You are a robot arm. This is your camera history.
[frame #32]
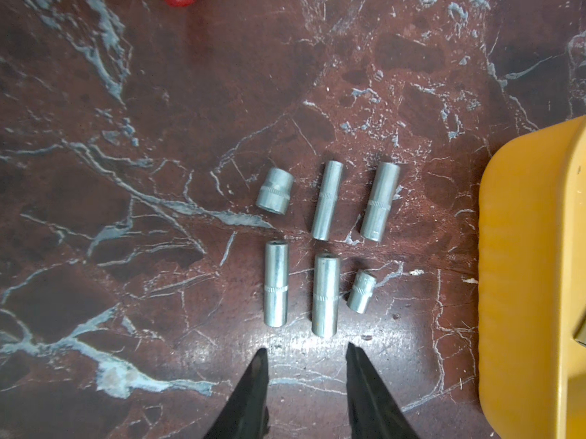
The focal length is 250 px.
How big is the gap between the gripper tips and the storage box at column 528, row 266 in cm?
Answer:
14.0 cm
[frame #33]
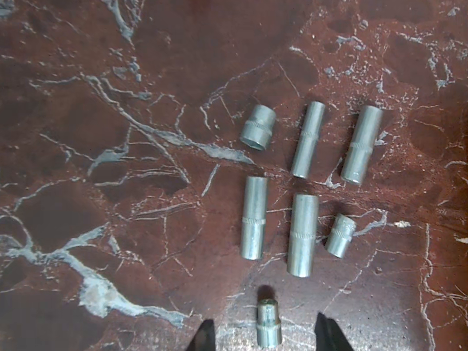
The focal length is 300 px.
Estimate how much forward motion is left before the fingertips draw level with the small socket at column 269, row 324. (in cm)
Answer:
6.3 cm
